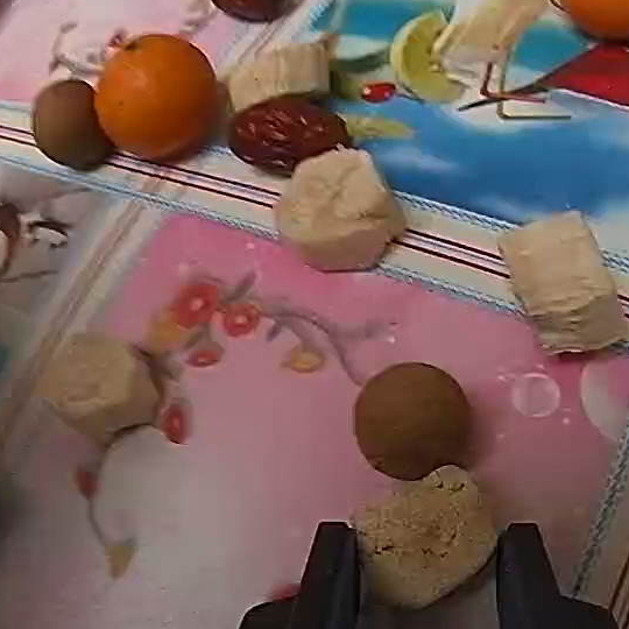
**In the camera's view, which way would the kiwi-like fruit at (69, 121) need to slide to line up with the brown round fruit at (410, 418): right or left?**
Right.

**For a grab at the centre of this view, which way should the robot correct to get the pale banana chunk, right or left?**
Right.

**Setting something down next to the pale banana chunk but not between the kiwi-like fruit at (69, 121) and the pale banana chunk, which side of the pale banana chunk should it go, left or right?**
Right.

